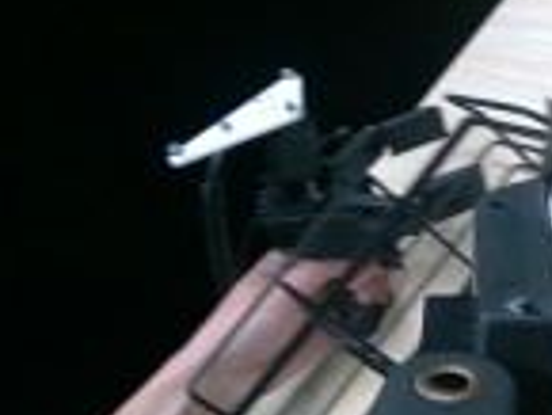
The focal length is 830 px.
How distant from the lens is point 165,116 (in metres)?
1.22

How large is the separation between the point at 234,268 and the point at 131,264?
772mm

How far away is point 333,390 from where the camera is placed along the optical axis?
0.53 metres

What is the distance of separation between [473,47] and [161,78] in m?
0.61

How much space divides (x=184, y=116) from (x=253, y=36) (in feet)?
0.49

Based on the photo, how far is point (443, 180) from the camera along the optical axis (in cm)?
44.1

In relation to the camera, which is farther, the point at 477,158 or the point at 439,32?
the point at 439,32

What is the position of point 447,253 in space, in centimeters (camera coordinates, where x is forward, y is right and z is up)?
(51.7, 10.9, -2.9)

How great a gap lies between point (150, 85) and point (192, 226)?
0.721 feet

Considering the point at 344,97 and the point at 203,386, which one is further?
the point at 344,97

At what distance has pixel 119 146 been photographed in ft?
3.97

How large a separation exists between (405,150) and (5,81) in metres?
0.75

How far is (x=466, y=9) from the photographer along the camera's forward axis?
1.30 m

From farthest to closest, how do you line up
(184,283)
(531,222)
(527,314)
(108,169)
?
(184,283) > (108,169) > (531,222) > (527,314)

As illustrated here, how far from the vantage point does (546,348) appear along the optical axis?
76mm

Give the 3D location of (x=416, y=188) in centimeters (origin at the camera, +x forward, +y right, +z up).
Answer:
(43.0, 7.4, 1.0)

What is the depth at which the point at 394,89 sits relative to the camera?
1.31m

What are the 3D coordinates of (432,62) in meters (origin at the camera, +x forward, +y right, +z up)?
(1.314, 0.252, 0.234)

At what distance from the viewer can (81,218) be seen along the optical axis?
1.23m

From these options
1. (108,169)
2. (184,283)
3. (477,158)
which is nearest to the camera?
(477,158)

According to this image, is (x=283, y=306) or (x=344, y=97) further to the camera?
(x=344, y=97)

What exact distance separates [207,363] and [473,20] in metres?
0.97

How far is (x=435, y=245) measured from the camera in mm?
530
